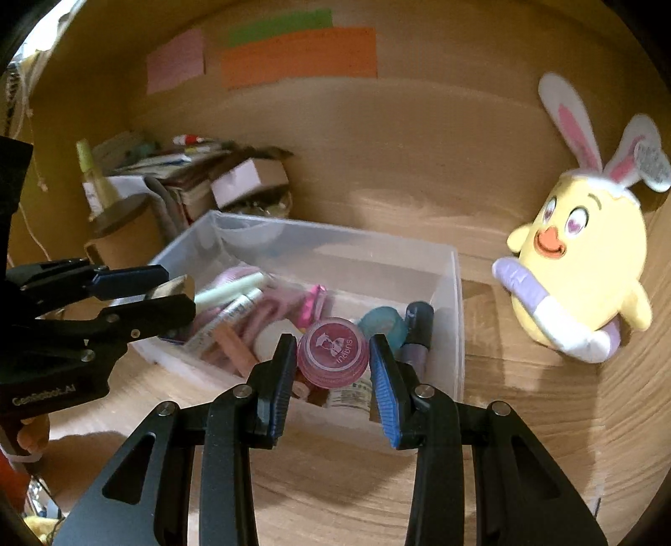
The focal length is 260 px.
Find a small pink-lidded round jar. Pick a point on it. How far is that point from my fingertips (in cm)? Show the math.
Where the fingertips would meet: at (333, 350), depth ≈ 12.9 cm
Small pink-lidded round jar: at (331, 347), depth ≈ 11.6 cm
Forward = object depth - fingertip depth = 11.6 - 12.9 = -1.3 cm
Right of the fingertips ≈ -0.1 cm
Down from the fingertips ≈ -0.5 cm
Total distance = √(forward² + right² + down²) = √((-1.3)² + (-0.1)² + (-0.5)²) = 1.4 cm
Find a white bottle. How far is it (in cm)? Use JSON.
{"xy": [350, 400], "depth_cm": 15.8}
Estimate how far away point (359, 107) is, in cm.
24.5
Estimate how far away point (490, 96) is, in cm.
18.3
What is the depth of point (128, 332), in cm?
9.2
